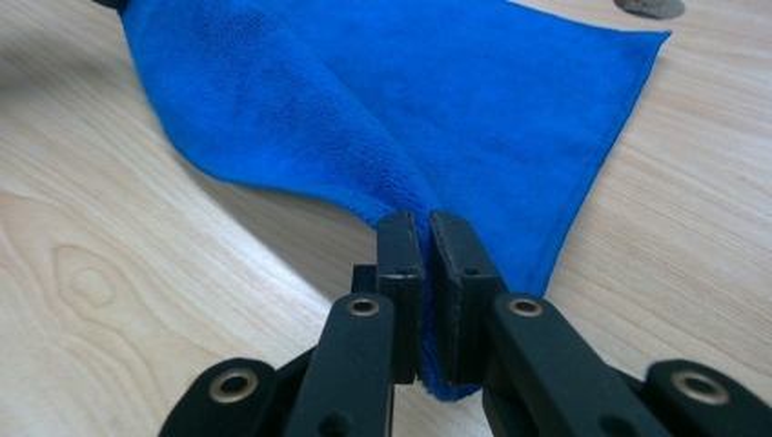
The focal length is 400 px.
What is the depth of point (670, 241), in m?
0.173
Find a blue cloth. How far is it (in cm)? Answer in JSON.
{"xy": [381, 106], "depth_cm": 22.8}
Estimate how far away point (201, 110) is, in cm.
20.1
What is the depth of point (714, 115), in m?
0.220
